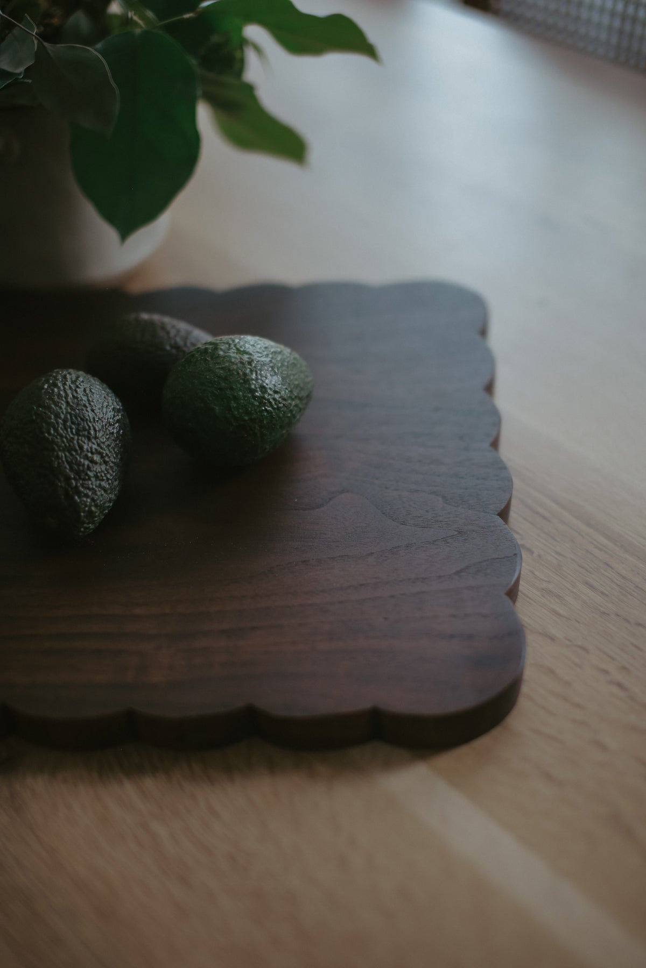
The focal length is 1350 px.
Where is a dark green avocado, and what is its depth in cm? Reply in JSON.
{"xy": [236, 398], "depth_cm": 72.5}
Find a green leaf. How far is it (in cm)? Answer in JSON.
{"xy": [140, 133], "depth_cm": 79.8}
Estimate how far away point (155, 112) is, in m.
0.792
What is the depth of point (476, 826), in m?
0.631
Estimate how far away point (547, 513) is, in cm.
77.4
